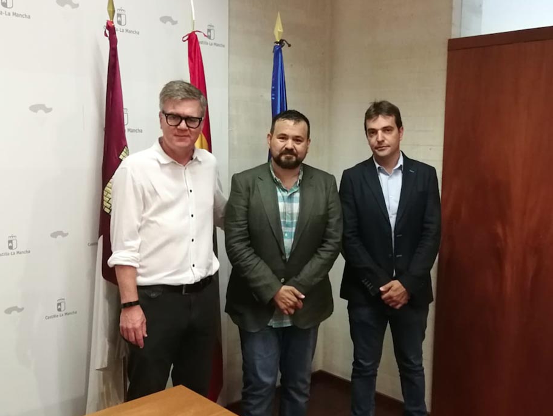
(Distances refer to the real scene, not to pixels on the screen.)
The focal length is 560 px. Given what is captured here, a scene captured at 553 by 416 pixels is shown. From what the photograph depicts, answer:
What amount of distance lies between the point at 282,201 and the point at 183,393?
39.0 inches

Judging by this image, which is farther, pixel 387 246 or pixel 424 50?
pixel 424 50

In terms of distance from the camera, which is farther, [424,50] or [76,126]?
[424,50]

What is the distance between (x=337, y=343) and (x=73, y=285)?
5.78 feet

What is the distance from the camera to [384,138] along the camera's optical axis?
2.48 metres

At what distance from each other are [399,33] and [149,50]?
1.39 m

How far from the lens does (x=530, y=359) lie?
8.78ft

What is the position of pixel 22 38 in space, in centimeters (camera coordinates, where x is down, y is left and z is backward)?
(-69, 103, -234)

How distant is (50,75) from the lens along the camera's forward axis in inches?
95.3

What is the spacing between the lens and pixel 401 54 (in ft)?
10.3

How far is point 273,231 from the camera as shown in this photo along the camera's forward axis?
2348 millimetres

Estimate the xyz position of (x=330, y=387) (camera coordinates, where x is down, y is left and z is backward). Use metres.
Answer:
(1.15, -0.35, -3.60)

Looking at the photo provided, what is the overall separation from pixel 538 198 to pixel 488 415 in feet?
3.80

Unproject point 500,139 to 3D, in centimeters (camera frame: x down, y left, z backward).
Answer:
(-33, -110, -270)

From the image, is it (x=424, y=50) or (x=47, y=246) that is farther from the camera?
(x=424, y=50)

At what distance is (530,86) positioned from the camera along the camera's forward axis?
8.48 feet

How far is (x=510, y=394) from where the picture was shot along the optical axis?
2767 mm

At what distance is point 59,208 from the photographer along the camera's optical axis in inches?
98.4

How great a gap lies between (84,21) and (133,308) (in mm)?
1268

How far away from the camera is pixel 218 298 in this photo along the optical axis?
2472 millimetres

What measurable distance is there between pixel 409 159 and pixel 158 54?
4.30 ft
